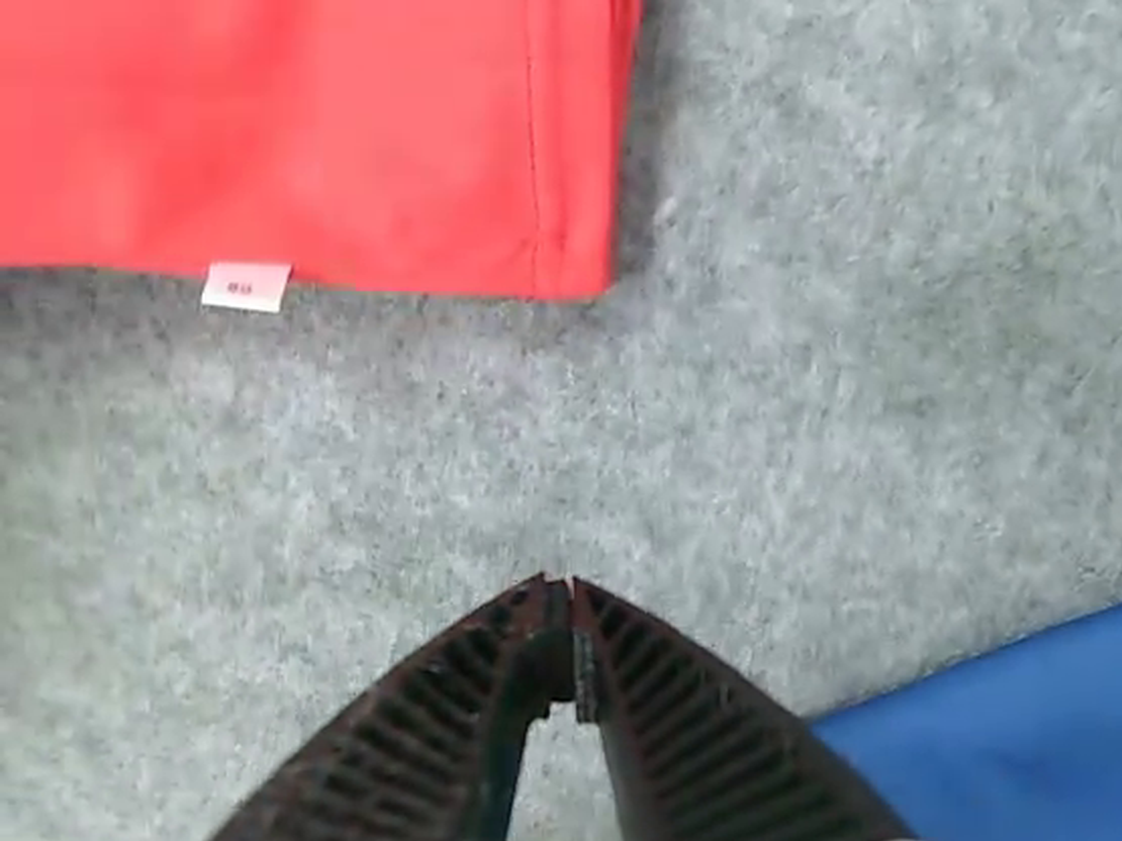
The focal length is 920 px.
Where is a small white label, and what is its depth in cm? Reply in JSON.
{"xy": [249, 290], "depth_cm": 19.3}
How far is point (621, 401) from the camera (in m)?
0.23
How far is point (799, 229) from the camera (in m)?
0.23
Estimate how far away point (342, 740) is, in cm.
9.8
